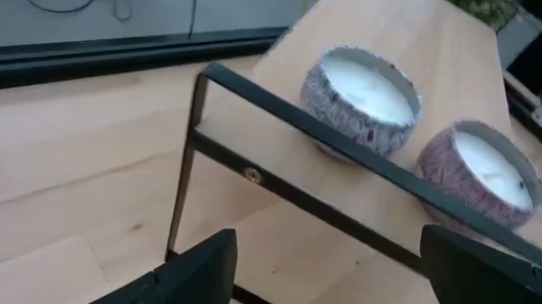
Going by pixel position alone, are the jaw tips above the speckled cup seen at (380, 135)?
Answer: No
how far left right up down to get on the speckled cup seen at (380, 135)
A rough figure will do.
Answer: Right 3 centimetres; up 2 centimetres
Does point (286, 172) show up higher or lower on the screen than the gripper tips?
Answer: Higher
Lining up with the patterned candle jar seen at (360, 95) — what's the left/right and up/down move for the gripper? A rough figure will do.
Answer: Right 2 centimetres; up 4 centimetres
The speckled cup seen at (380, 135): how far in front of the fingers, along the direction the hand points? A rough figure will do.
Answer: 5 centimetres
